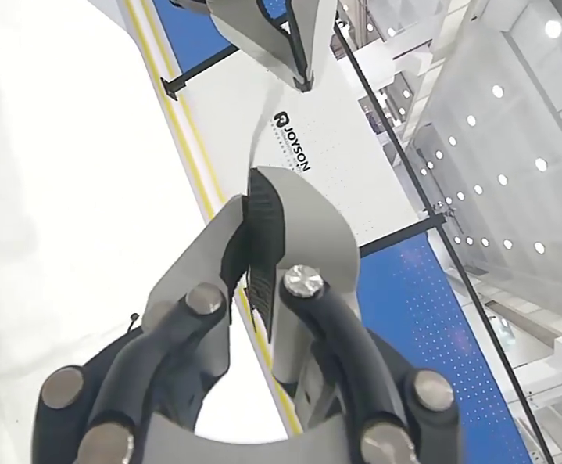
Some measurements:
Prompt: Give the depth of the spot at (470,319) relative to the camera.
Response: 80.2 in

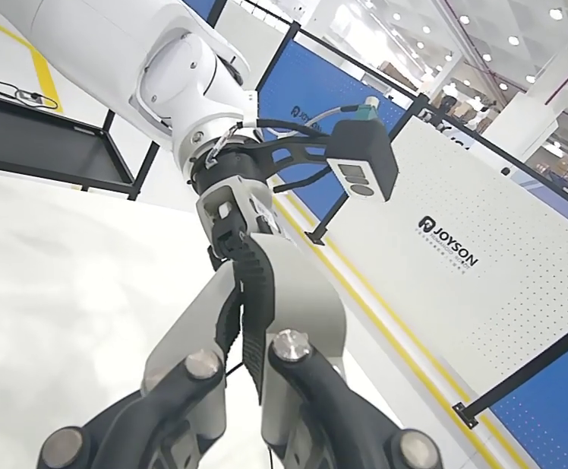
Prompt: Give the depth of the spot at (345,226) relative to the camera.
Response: 69.8 in

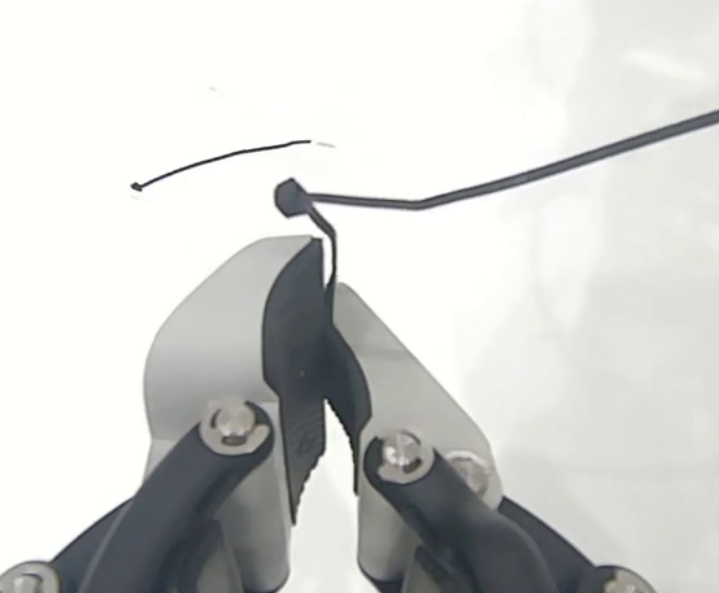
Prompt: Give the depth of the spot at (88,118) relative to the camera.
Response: 12.2 in

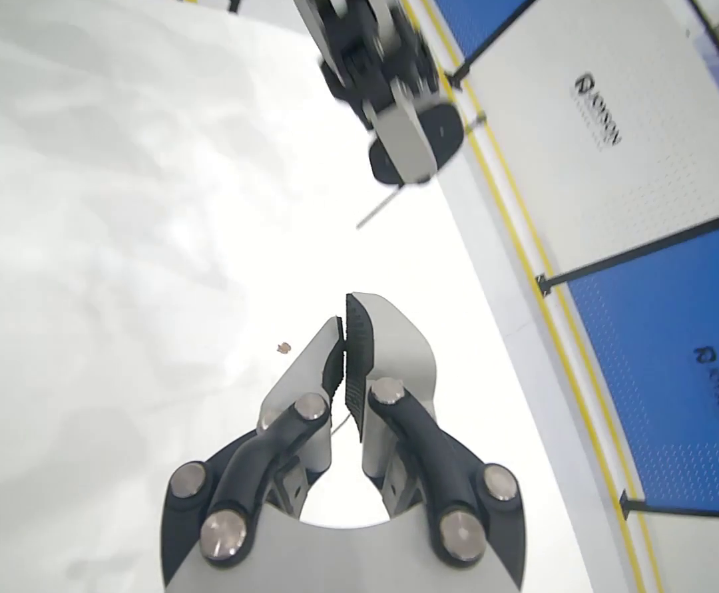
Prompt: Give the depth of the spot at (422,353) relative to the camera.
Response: 3.9 in

